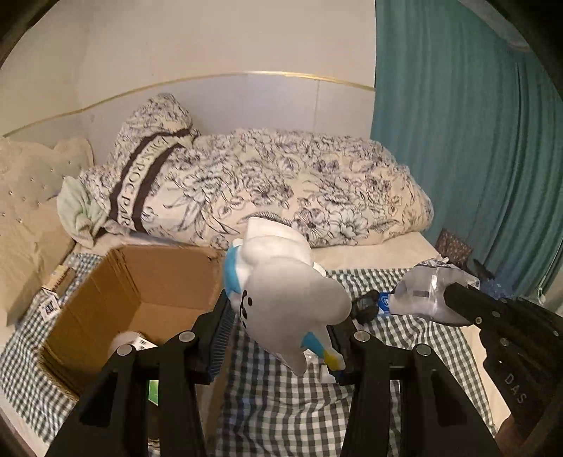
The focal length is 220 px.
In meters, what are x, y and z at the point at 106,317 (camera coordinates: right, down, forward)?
(-0.292, 0.133, 0.280)

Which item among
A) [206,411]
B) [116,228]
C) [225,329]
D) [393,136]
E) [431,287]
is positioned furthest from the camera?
[393,136]

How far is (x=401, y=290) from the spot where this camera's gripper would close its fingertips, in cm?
11.1

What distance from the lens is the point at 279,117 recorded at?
106.5 cm

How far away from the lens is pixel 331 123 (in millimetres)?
1063

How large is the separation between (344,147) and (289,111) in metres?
0.500

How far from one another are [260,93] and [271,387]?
4.130 ft

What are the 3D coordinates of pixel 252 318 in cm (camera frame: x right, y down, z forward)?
(-0.8, 3.1, 8.4)

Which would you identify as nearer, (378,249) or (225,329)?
(225,329)

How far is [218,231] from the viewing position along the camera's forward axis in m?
0.531

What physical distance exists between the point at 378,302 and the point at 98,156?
192.3 cm

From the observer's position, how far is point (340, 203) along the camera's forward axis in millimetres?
583

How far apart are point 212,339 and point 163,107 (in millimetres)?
1050

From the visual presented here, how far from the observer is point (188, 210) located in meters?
0.510

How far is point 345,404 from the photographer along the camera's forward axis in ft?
0.815

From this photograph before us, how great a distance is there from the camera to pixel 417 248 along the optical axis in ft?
1.958

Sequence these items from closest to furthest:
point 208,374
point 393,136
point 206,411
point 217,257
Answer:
point 208,374 → point 206,411 → point 217,257 → point 393,136

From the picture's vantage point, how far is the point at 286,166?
68.5cm

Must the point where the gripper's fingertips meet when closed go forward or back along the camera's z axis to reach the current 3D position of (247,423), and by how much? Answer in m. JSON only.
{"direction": "forward", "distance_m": 0.092}

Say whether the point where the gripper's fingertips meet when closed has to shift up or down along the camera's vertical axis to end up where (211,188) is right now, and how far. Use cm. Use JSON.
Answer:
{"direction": "up", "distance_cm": 17.0}

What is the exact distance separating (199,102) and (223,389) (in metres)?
1.323

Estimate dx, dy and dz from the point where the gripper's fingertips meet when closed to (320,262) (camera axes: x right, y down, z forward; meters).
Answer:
(0.123, 0.020, 0.417)

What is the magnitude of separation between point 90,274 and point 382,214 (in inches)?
28.79

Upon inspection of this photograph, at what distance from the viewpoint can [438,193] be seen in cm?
125.7

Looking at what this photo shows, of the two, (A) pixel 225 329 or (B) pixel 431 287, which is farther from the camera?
(B) pixel 431 287

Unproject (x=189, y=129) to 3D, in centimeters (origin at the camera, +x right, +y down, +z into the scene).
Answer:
(-37.7, -51.0, 84.5)

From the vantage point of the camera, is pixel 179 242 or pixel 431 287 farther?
pixel 179 242
